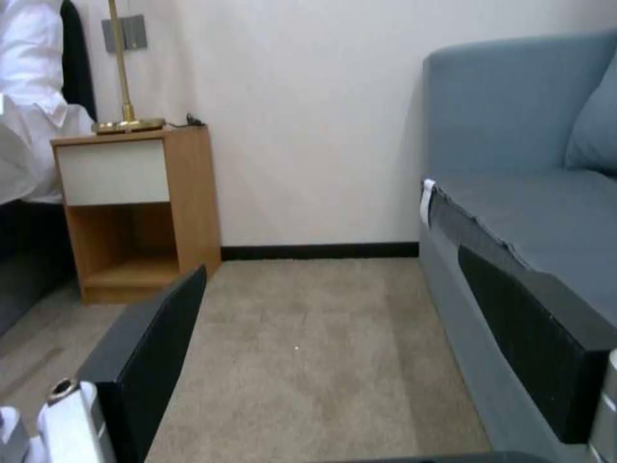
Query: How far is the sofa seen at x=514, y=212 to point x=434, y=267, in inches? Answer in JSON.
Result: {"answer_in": 13.9}
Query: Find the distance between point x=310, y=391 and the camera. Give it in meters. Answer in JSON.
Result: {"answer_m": 0.709}
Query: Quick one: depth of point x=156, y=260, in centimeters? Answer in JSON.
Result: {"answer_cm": 121.0}
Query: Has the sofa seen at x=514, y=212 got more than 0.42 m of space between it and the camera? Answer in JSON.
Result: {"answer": true}
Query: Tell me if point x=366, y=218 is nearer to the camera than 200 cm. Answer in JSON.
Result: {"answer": true}
